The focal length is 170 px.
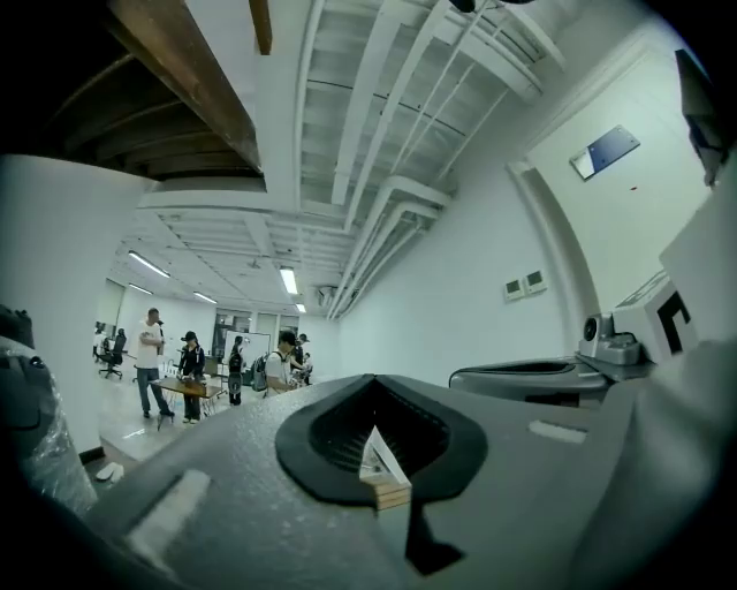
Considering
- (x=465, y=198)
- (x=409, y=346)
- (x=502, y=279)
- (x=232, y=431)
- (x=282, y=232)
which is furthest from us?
(x=282, y=232)

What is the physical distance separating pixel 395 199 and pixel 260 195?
104.2cm

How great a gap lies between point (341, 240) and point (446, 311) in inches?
57.98

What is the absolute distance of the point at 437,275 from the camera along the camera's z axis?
122.0 centimetres

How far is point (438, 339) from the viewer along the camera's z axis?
3.764 ft

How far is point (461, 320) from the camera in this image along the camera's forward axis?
961mm

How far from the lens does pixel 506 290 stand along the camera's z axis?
2.265ft

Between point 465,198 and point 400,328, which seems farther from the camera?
point 400,328

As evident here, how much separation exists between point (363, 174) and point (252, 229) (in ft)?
4.36

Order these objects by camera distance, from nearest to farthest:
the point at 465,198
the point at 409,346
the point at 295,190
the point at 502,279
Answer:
the point at 502,279
the point at 465,198
the point at 295,190
the point at 409,346

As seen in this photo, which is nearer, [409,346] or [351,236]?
[409,346]

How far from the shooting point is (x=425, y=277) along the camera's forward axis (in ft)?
4.46

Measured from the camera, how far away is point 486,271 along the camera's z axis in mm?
812

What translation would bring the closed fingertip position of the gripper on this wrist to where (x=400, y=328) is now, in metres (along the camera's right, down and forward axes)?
(0.280, 0.303, 1.577)

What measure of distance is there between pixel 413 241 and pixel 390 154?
2.507 feet

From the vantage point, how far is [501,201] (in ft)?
2.31

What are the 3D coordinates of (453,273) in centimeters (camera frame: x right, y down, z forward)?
(53.2, -12.7, 106.1)

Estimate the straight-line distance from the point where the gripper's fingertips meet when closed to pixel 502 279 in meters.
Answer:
0.88

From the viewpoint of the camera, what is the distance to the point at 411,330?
1.49 meters

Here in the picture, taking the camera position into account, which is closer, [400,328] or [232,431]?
[232,431]

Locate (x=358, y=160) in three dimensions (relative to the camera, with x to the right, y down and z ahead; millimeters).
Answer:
(-93, -988, 1106)

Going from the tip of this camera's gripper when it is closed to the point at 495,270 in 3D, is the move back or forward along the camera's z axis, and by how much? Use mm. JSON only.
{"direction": "forward", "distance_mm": 646}

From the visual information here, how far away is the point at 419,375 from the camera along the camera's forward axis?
1292mm

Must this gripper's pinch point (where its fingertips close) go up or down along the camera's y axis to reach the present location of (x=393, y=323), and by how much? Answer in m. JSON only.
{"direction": "down", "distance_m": 0.273}

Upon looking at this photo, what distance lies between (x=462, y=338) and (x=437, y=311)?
293 mm

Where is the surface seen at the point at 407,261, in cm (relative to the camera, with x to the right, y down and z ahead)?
(35.3, -31.7, 166.7)

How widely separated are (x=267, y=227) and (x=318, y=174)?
943 millimetres
